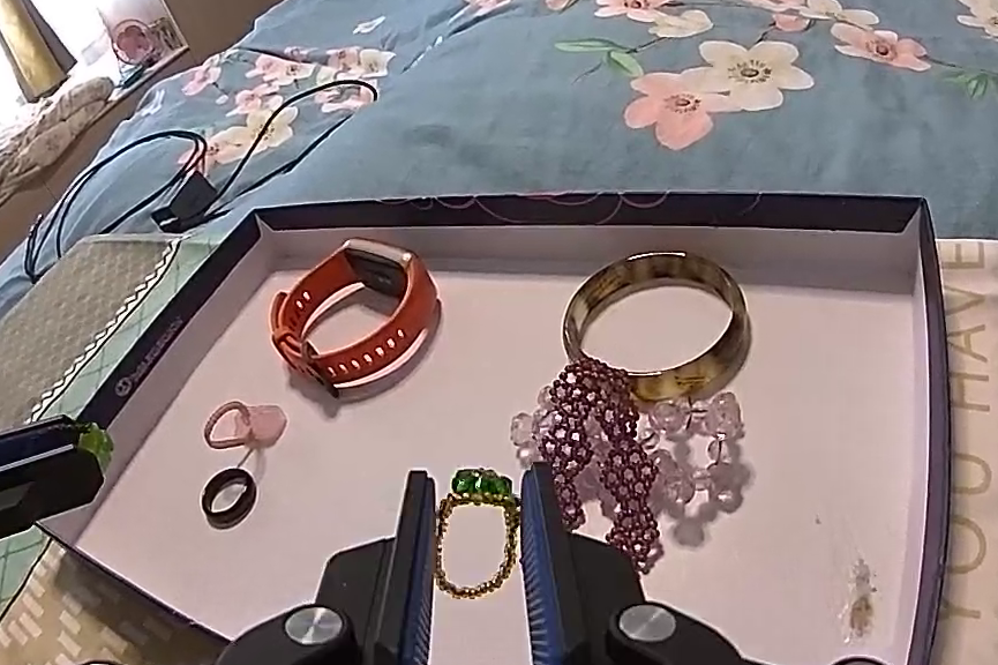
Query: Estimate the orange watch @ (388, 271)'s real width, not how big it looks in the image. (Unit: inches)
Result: 2.5 in
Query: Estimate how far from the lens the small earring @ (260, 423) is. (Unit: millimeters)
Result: 257 mm
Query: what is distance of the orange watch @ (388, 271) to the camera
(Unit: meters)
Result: 0.277 m
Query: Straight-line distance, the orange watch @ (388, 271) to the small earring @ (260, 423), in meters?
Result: 0.077 m
